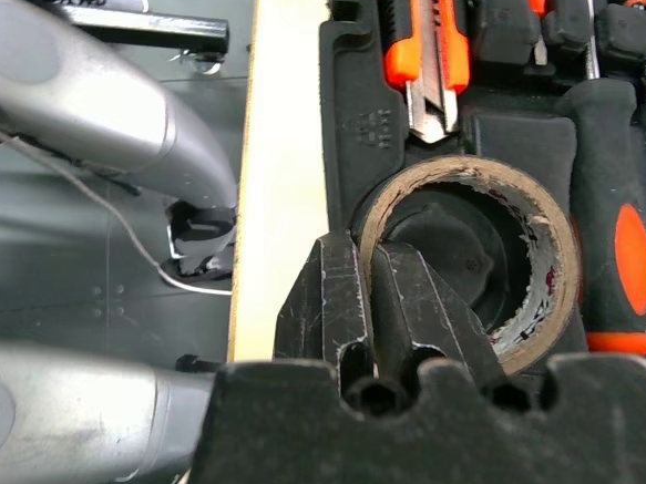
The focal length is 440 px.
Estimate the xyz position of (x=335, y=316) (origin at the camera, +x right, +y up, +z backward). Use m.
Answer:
(0.002, -0.011, -0.068)

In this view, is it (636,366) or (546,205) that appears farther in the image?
(546,205)

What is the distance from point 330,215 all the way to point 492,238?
5.0 cm

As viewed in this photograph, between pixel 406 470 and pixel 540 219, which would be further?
pixel 540 219

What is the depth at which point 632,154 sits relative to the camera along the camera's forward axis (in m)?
0.139

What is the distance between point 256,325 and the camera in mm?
134

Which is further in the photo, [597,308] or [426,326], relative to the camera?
[597,308]

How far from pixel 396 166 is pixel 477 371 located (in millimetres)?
79

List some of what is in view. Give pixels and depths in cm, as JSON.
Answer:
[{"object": "tape roll", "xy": [468, 260], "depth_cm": 12.8}]

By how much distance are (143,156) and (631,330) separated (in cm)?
36.9

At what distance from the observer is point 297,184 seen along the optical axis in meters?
0.145

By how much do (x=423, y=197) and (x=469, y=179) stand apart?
0.047 ft

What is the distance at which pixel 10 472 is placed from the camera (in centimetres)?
24.1

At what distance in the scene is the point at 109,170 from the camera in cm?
38.5

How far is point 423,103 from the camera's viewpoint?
0.460 ft

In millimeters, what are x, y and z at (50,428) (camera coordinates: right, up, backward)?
(-160, -109, -259)

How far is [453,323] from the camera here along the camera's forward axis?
7.0 cm

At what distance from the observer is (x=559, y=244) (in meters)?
0.121
